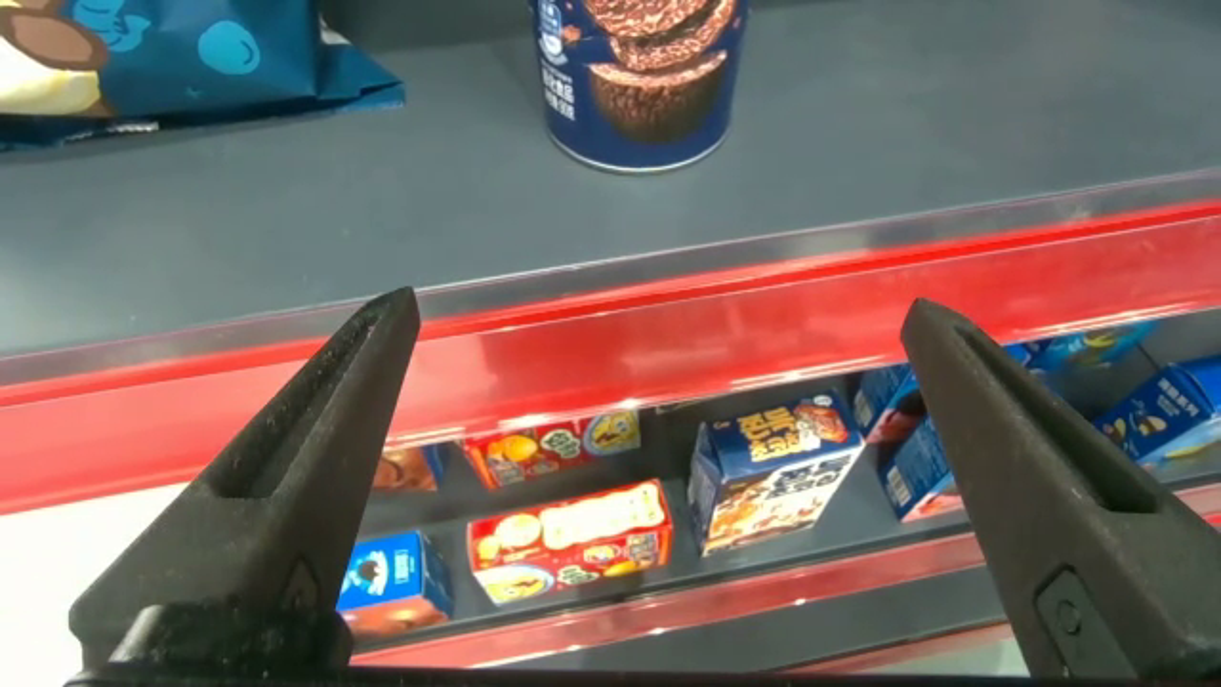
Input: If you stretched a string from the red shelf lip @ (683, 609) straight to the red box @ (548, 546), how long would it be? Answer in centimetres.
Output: 14.4 cm
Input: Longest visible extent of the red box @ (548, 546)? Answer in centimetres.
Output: 14.8 cm
